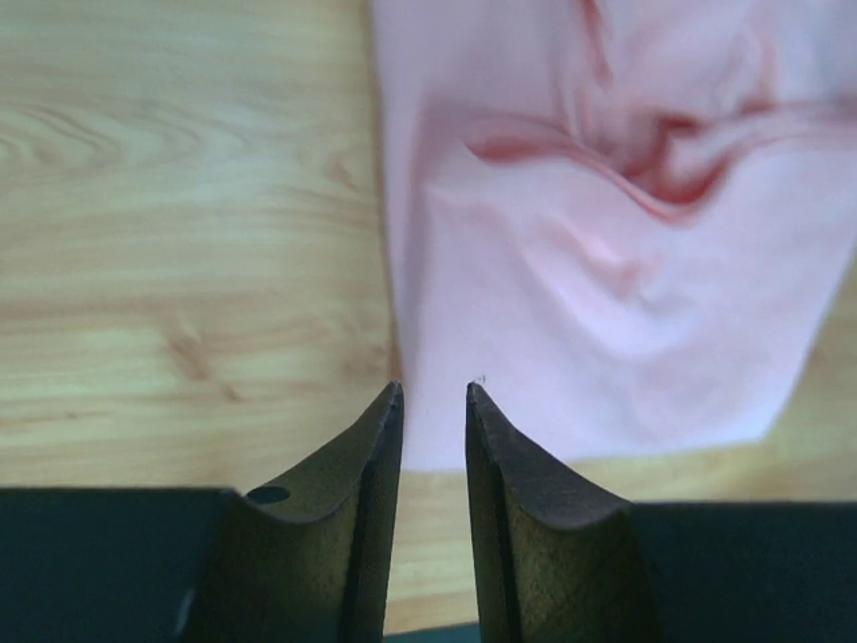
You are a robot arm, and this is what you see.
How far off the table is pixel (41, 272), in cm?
Its height is 0.0 cm.
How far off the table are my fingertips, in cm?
The drop is 10.4 cm.
